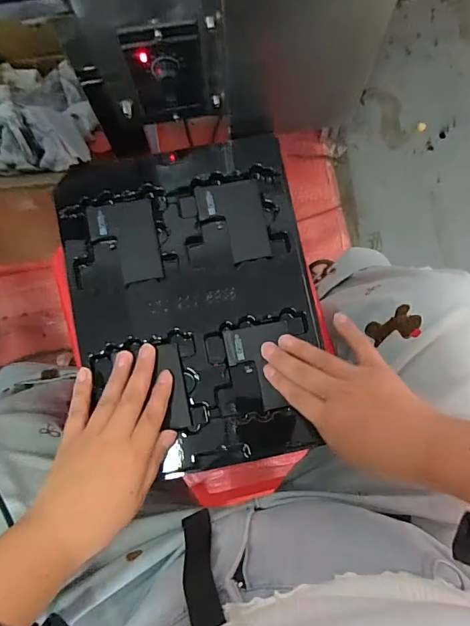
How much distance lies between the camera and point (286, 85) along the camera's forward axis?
555mm

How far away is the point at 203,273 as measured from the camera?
40.2 cm

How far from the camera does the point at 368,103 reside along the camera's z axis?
1.191 metres

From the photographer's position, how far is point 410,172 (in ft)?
3.686

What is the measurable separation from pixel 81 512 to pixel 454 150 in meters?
1.198

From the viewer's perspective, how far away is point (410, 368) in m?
0.412

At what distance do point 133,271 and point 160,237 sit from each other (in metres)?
0.041

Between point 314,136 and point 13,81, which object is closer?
point 13,81

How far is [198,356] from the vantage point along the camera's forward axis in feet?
1.263

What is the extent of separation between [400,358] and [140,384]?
25.3cm

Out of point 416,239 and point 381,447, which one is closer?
point 381,447

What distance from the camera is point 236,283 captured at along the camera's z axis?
397 millimetres

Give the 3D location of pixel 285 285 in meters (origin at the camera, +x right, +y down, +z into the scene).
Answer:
(0.047, -0.023, 0.393)

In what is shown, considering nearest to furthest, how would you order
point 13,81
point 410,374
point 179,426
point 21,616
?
point 21,616
point 179,426
point 410,374
point 13,81

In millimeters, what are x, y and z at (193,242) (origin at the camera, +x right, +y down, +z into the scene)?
(-38, -63, 411)

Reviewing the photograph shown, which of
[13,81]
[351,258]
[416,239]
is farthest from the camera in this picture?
[416,239]

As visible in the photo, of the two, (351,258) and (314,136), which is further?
(314,136)

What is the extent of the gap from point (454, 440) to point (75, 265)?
0.347m

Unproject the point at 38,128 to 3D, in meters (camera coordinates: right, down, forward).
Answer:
(-0.302, -0.279, 0.711)

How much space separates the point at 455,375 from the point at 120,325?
1.039 ft

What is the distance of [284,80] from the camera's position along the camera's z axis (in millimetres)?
552

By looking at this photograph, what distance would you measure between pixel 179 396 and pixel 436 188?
972 mm

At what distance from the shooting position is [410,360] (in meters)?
0.413
